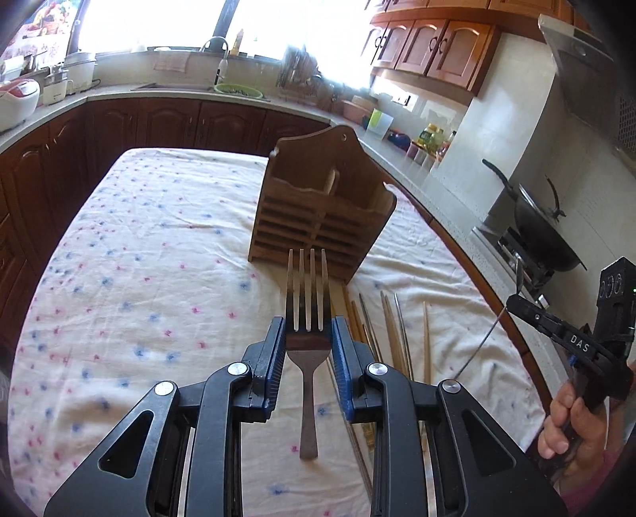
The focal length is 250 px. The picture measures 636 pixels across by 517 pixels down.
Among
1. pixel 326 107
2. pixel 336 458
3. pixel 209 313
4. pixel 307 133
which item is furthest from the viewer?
pixel 326 107

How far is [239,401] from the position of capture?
6.7 cm

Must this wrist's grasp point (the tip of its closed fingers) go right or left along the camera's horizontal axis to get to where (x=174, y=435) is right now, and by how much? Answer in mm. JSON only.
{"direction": "left", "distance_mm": 38}

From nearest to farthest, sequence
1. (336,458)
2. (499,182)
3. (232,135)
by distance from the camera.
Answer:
(336,458) < (499,182) < (232,135)

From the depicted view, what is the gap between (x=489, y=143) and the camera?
2.214ft

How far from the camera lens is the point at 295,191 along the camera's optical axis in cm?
24.7

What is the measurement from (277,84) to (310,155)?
1478 millimetres

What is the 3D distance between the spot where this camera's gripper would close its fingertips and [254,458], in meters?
0.131

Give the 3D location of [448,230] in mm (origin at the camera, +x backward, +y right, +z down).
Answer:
(-572, 381, -82)

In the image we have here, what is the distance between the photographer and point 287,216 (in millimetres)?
267

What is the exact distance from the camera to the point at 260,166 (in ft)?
1.720

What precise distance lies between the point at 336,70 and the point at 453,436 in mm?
2171

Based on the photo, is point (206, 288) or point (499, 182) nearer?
point (206, 288)

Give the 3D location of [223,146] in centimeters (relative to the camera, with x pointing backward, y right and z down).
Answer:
(-118.8, -45.3, -62.9)

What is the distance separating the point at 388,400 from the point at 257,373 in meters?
0.044

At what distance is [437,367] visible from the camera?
271 millimetres

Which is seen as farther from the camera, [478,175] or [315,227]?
[478,175]

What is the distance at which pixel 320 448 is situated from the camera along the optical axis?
0.168 metres

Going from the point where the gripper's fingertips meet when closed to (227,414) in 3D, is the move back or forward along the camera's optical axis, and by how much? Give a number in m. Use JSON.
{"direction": "back", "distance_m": 0.074}

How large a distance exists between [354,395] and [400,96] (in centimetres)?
195.2

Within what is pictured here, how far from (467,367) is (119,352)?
0.434 meters

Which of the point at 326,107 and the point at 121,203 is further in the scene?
the point at 326,107

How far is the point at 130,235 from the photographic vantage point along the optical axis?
26.6 cm

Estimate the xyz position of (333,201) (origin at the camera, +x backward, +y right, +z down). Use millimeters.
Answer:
(-254, 29, -63)

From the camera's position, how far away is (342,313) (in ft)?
0.969

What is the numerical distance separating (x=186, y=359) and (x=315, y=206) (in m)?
0.199

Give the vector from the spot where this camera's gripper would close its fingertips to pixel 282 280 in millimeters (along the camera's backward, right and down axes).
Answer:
(-172, -28, -10)
